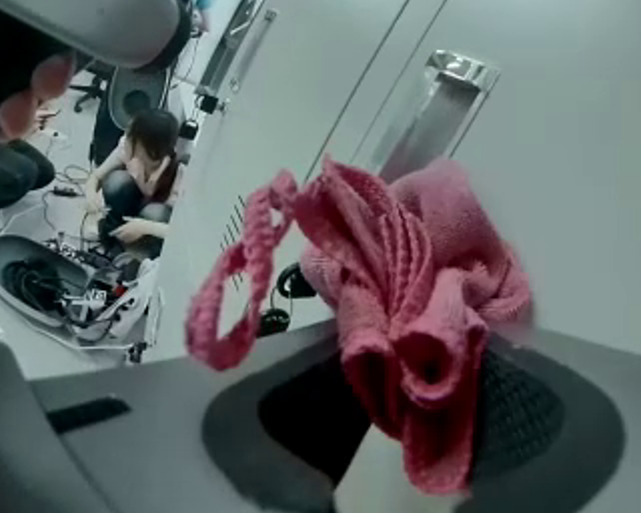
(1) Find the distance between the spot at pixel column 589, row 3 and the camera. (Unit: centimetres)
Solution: 5.9 centimetres.
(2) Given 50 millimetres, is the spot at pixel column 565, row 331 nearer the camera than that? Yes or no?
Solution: No.
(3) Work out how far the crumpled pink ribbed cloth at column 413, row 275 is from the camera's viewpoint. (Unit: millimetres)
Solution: 95 millimetres.
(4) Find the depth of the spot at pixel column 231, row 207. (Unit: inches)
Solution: 11.7 inches.
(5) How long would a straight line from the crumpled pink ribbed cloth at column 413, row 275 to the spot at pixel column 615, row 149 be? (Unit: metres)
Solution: 0.083 metres.
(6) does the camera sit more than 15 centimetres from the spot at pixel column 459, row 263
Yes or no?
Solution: No.
